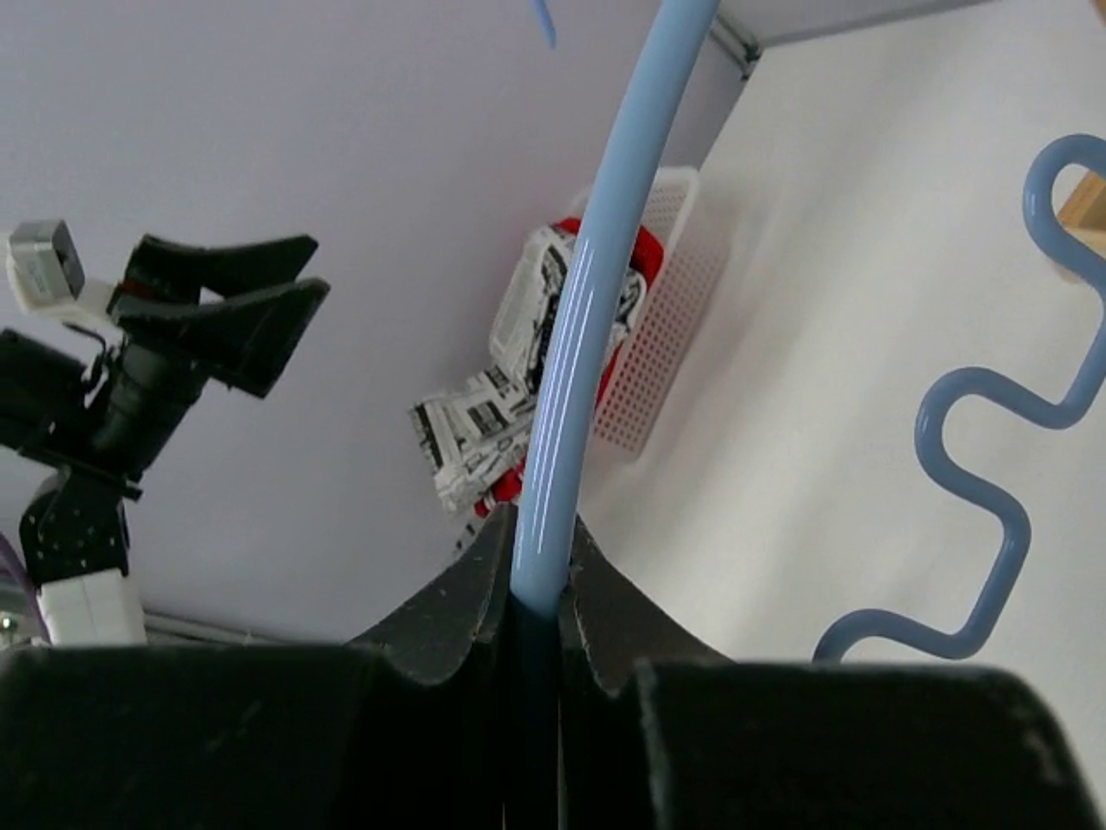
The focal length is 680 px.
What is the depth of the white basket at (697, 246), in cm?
70.4
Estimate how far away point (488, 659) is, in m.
0.069
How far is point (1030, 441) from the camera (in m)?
0.449
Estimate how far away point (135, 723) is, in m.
0.032
